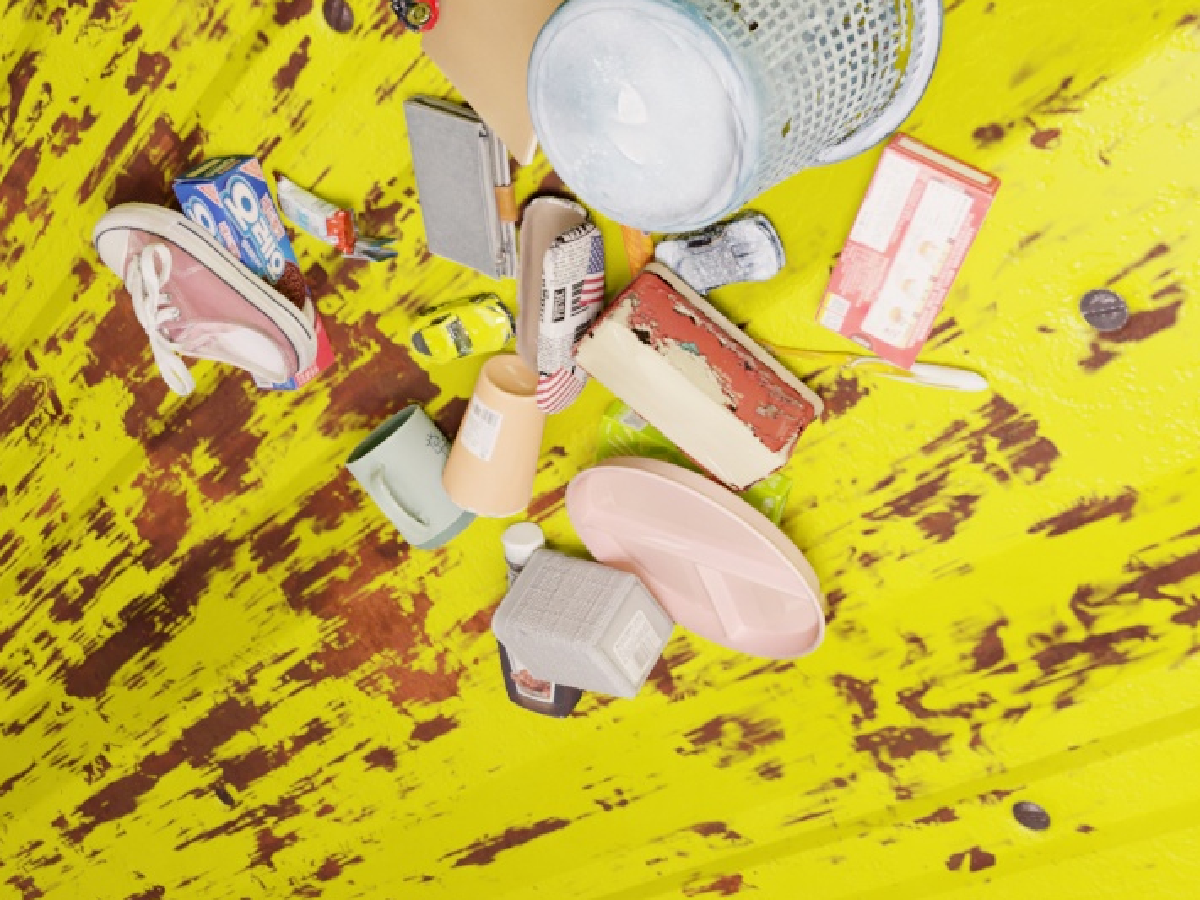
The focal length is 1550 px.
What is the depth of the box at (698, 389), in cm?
112.0
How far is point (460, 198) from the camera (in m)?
1.163
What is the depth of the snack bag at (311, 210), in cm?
129.0
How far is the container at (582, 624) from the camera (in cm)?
129.6
